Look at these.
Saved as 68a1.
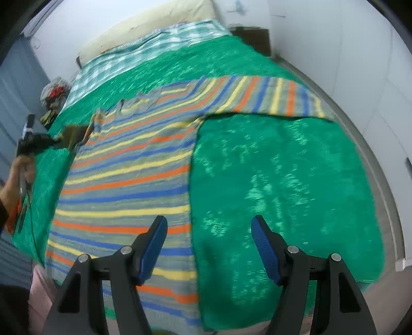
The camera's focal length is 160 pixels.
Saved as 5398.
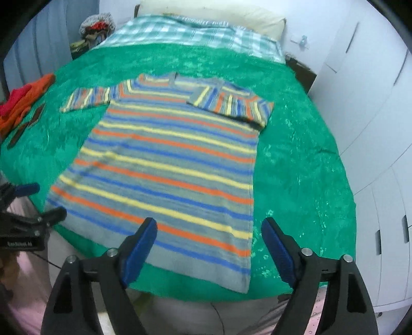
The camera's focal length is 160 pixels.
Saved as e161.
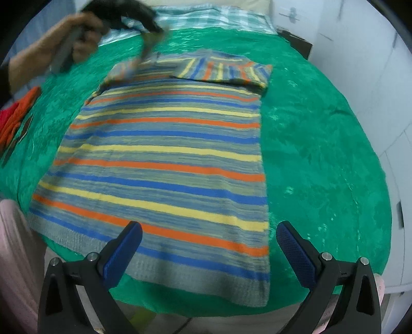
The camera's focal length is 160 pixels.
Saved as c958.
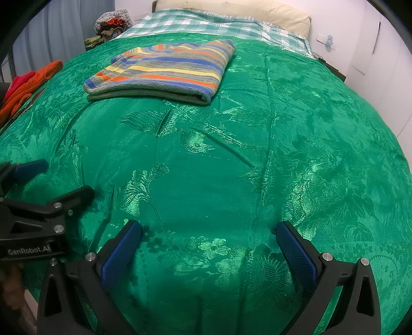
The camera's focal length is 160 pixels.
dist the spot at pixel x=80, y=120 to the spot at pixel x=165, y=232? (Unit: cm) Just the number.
17.2
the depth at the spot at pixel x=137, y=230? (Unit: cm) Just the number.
9.0
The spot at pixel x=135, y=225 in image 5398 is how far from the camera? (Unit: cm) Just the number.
19.7
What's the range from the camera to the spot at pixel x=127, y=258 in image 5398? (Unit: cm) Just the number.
6.5
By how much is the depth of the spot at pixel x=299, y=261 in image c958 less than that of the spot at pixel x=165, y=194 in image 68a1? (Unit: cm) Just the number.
14.8
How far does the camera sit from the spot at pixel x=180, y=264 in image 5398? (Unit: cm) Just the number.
18.2
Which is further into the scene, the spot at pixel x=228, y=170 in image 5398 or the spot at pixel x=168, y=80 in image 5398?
spot at pixel x=168, y=80 in image 5398
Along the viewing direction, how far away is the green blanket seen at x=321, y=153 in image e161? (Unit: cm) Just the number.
19.5
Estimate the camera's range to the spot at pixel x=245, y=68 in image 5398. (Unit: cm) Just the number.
60.1
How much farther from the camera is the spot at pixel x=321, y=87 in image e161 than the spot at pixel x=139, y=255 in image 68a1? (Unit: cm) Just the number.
21.8
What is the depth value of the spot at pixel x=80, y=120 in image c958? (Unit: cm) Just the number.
13.8
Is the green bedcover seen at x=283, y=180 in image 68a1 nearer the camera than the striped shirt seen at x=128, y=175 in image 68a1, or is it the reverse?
green bedcover
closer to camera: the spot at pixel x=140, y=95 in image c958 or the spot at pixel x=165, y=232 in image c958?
spot at pixel x=165, y=232 in image c958
